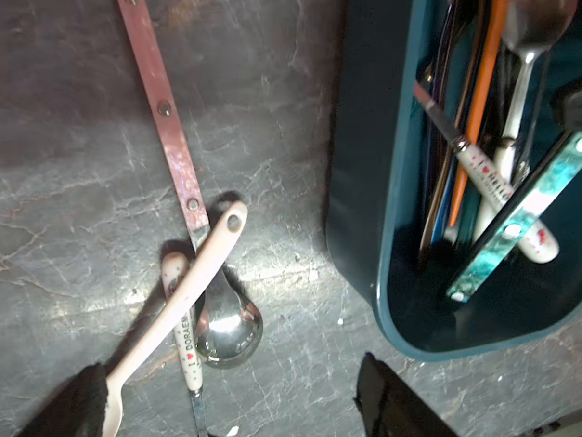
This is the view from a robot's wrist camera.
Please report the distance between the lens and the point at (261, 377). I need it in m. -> About 0.23 metres
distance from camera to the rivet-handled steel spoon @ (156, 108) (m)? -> About 0.14 metres
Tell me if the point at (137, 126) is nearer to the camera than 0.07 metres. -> No
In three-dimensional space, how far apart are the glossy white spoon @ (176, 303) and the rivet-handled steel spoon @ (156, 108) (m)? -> About 0.09 metres
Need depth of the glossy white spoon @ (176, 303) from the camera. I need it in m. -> About 0.16 metres
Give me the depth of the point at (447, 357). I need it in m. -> About 0.18 metres
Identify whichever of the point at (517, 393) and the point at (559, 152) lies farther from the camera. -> The point at (517, 393)
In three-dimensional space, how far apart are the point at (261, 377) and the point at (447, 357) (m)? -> About 0.11 metres
